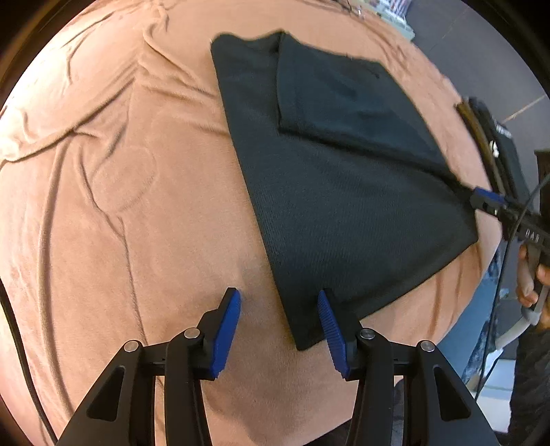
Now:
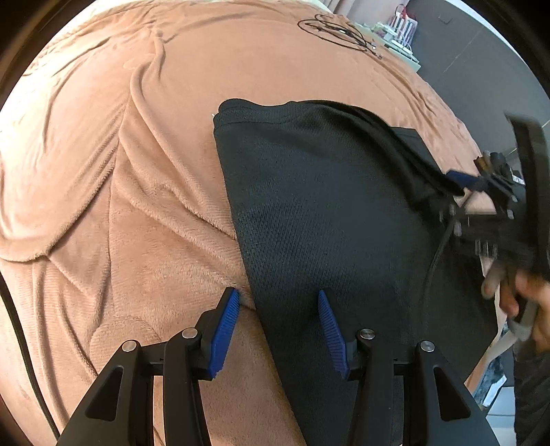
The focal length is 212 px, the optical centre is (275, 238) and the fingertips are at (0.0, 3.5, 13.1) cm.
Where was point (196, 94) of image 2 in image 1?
[196, 36]
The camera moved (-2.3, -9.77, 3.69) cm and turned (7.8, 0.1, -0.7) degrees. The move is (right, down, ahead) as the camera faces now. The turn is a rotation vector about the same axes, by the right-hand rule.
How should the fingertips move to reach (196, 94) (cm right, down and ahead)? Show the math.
In image 1: (196, 36)
Lens distortion: too large to triangulate
Depth by eye ≈ 16.2 cm
Right of the camera ≈ -7.7 cm
Down from the camera ≈ -14.1 cm
From the fingertips = (right, down, depth) - fingertips = (-7.7, -14.1, 16.2) - (0.0, 3.5, 13.1) = (-7.7, -17.6, 3.1) cm
Would closing now pinch that exact spot? no
